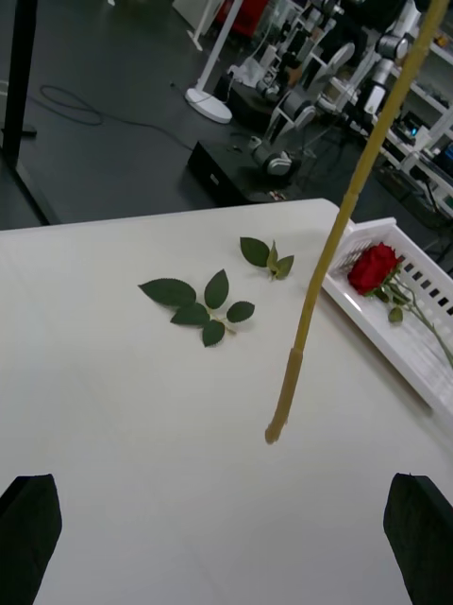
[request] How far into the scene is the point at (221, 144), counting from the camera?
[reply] 252.0 cm.
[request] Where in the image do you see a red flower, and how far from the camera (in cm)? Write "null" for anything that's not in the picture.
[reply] (373, 267), 72.0 cm
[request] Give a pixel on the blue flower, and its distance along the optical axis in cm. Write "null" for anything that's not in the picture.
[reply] null
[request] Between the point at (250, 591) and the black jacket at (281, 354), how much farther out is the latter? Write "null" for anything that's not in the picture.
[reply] null
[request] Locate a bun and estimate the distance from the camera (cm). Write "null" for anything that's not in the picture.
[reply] null
